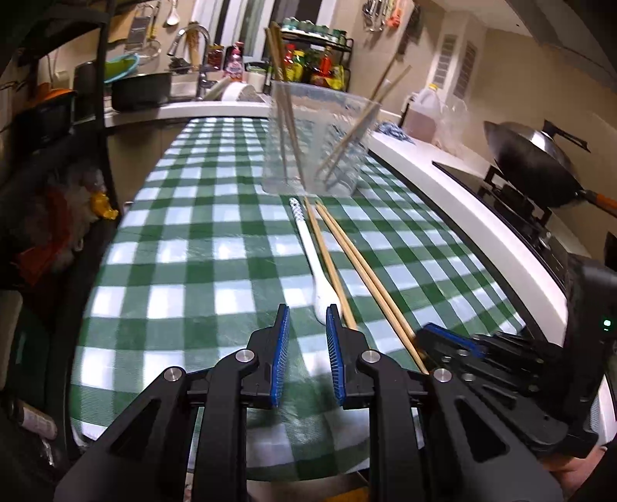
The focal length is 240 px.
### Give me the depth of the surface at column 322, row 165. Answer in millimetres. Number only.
316

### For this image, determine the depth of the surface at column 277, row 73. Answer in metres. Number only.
0.22

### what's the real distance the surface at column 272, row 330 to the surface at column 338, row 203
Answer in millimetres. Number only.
265

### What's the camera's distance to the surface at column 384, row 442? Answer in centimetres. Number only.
4

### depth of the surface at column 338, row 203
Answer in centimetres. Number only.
34

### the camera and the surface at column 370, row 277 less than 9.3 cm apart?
no

